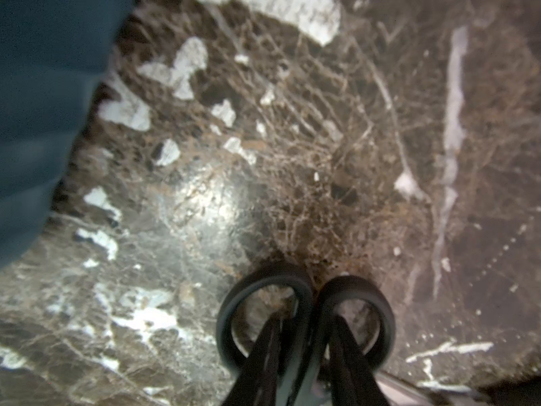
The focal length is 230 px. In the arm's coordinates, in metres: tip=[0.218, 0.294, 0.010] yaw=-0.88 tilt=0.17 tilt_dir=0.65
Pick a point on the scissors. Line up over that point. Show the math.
Scissors: pixel (286, 374)
Spot straight below the gripper: (301, 333)
Offset right in the image ≈ -0.006 m
Offset up in the image ≈ -0.013 m
Image right, in the arm's axes = (cos(yaw), sin(yaw)) = (cos(-0.88), sin(-0.88)) = (0.637, -0.771)
Image up, in the arm's axes = (-sin(yaw), cos(yaw)) = (0.771, 0.637)
Move = offset right × image right + offset up × image up = -0.006 × (0.637, -0.771) + (-0.013) × (0.771, 0.637) = (-0.014, -0.004) m
Goal = tip + move = (0.218, 0.294) + (-0.014, -0.004) = (0.204, 0.290) m
Length of the move = √((-0.014)² + (-0.004)²) = 0.015 m
Lined up to begin with (within 0.02 m)? 0.015 < 0.02, so yes
